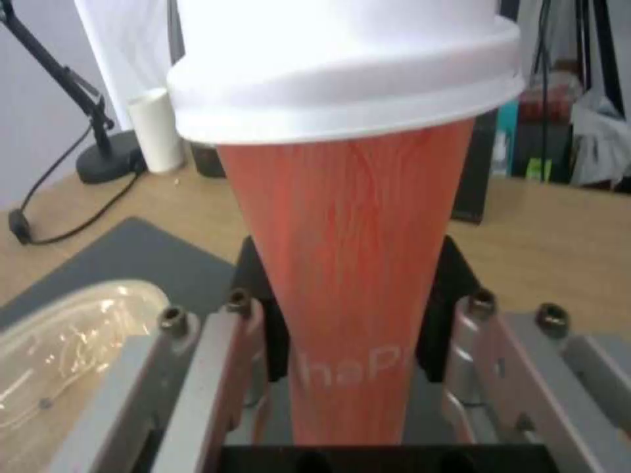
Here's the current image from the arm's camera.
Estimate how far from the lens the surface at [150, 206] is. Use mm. 494 millimetres
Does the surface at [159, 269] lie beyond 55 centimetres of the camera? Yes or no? no
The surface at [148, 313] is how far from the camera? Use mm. 239 millimetres
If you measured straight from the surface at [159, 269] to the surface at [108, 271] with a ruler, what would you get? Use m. 0.069 metres
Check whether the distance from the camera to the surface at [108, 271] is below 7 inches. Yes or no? no
